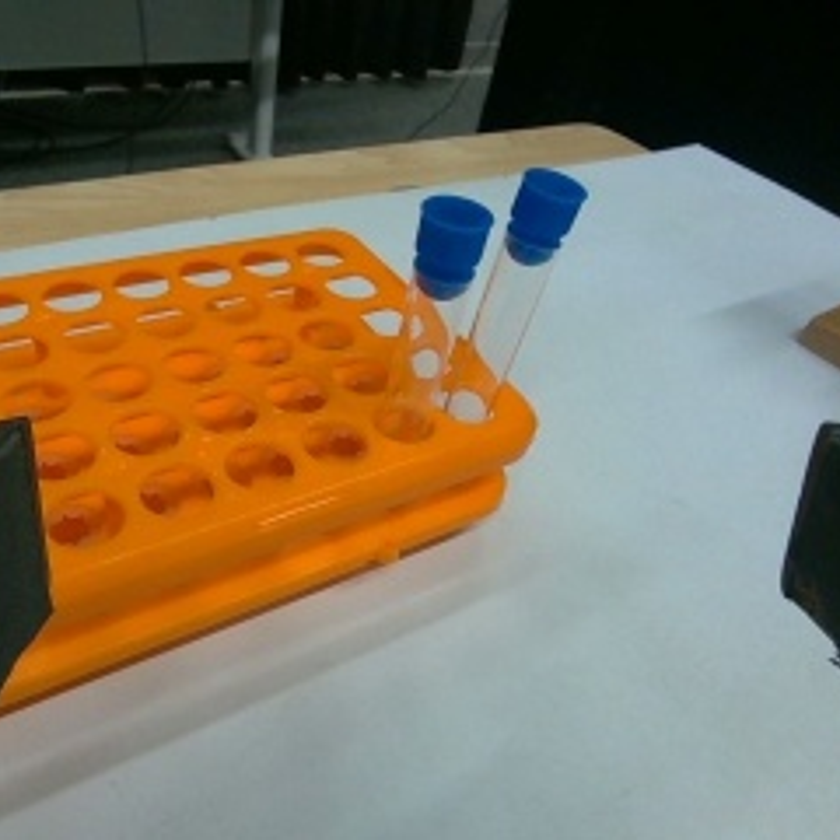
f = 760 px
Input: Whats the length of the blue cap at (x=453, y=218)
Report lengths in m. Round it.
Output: 0.02 meters
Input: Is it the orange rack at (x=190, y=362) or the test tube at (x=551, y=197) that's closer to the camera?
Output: the test tube
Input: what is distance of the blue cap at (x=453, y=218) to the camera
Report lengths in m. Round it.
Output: 0.17 meters
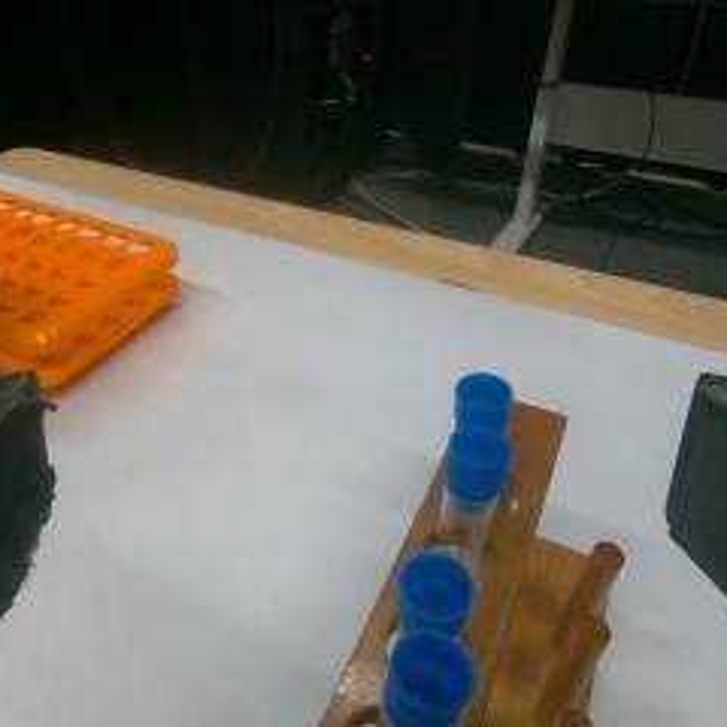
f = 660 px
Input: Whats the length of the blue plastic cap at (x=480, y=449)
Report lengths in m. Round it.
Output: 0.02 meters
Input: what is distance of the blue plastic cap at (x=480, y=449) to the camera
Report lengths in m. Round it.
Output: 0.17 meters
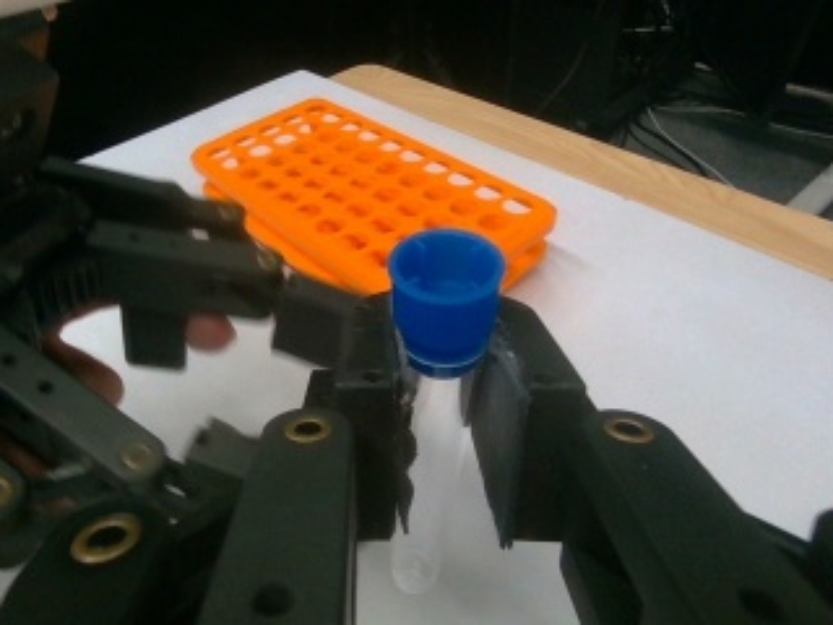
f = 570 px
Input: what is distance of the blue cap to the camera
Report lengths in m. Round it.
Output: 0.08 meters
